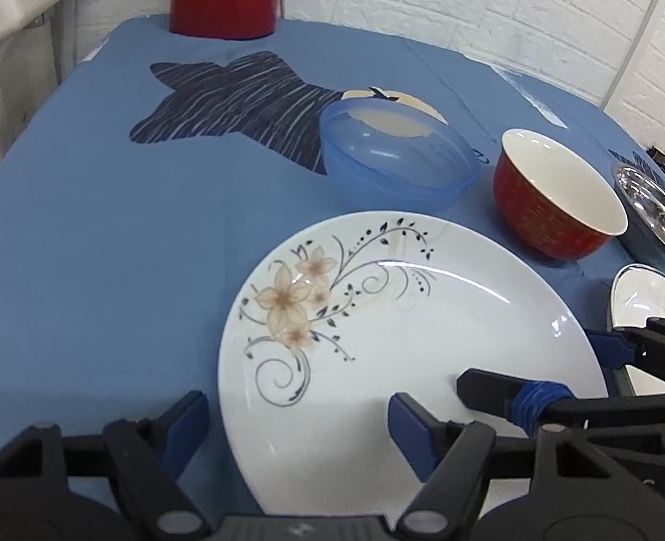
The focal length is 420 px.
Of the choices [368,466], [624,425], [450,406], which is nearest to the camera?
[624,425]

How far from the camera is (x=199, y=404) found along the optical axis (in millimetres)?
133

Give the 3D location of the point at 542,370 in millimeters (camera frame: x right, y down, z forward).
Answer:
(109, 50, 193)

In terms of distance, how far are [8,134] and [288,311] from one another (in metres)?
0.470

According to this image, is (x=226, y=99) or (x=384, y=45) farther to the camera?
(x=384, y=45)

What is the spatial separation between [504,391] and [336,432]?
71mm

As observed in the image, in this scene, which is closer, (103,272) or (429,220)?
(103,272)

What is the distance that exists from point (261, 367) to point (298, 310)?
0.035m

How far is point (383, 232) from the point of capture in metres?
0.214

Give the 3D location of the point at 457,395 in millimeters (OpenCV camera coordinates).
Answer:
(59, 57, 184)

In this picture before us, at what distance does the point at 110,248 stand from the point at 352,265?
128 millimetres

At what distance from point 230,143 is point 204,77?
12.3cm

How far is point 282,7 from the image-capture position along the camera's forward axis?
0.525m

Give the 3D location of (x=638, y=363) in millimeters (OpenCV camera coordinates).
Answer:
(162, 45, 173)

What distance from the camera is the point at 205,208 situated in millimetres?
234

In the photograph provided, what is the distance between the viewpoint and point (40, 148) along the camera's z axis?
0.799ft

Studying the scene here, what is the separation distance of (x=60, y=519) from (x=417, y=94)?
18.03 inches

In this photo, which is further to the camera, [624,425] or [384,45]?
[384,45]

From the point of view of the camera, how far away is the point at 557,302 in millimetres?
204

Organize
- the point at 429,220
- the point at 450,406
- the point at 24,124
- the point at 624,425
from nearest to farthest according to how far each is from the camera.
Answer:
1. the point at 624,425
2. the point at 450,406
3. the point at 429,220
4. the point at 24,124

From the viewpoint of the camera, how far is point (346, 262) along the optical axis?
8.10 inches

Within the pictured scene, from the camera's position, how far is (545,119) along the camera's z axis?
49.7cm

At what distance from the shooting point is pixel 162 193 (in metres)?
0.235
